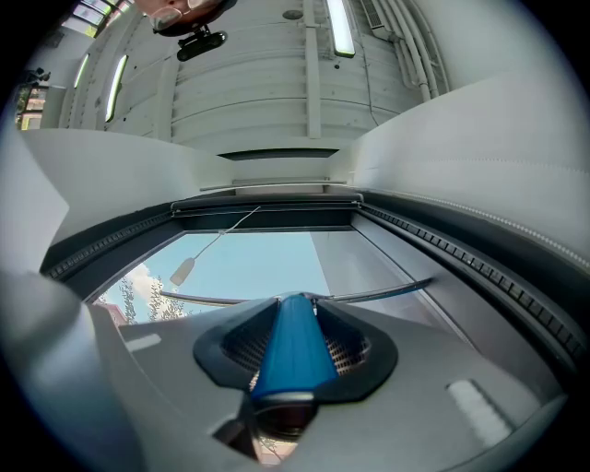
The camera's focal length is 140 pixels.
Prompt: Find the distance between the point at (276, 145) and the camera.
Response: Its depth is about 1.085 meters.

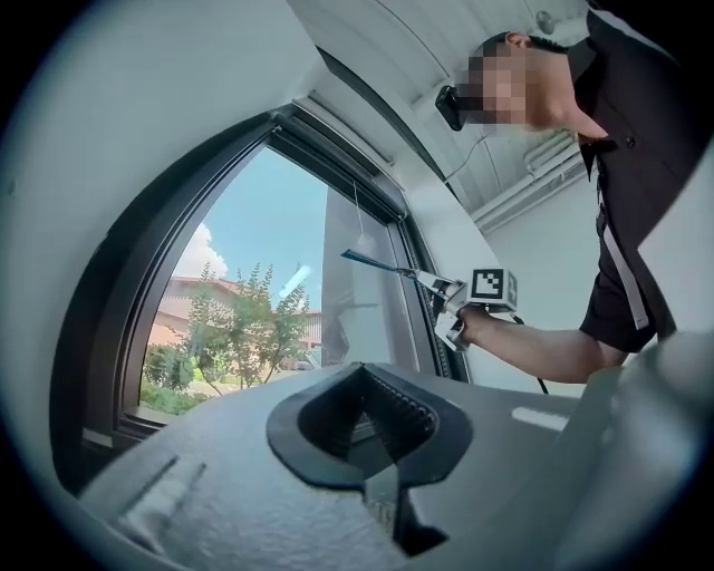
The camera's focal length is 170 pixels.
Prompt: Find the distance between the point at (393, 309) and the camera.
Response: Its depth is about 0.642 meters.

